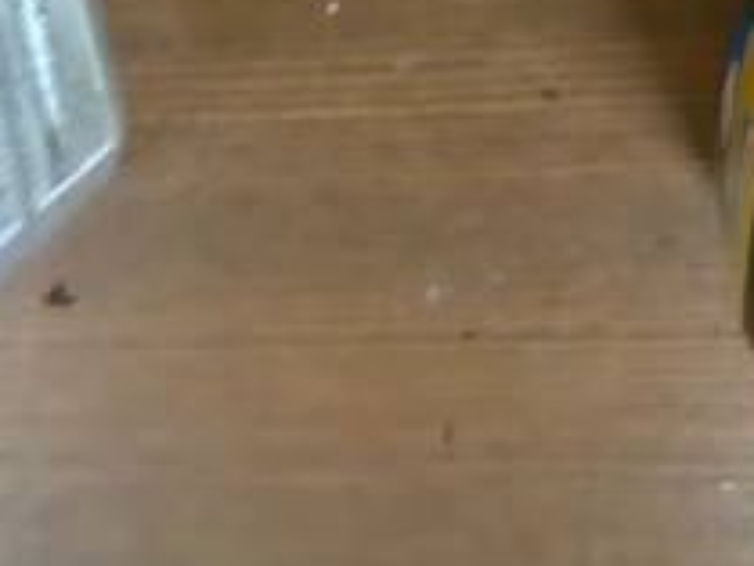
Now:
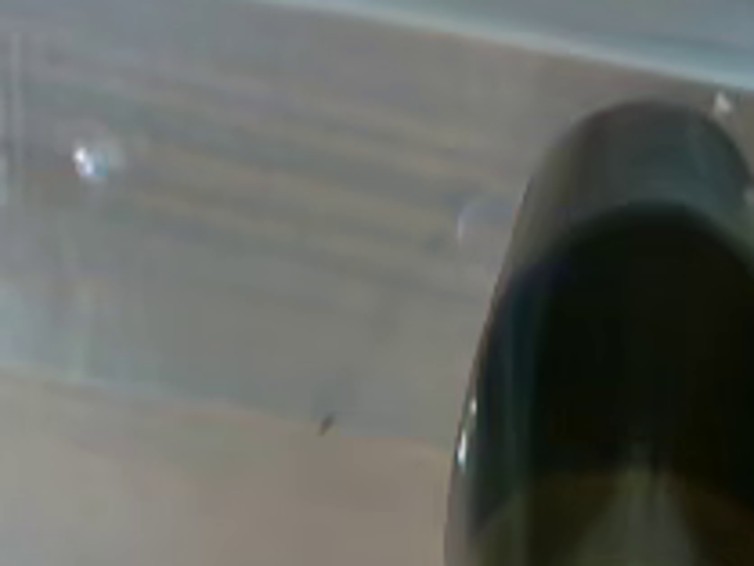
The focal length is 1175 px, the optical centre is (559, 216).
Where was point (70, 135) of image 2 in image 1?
out of view
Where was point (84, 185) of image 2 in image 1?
out of view
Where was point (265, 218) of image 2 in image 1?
out of view
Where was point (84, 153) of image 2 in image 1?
out of view
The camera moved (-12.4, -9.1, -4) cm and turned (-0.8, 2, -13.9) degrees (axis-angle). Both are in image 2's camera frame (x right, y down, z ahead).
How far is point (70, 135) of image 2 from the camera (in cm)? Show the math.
Match in image 1: out of view, so can't triangulate
Depth by eye ~ 23.7 cm
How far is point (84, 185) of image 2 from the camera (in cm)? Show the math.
Match in image 1: out of view, so can't triangulate
Depth by eye ~ 24.1 cm
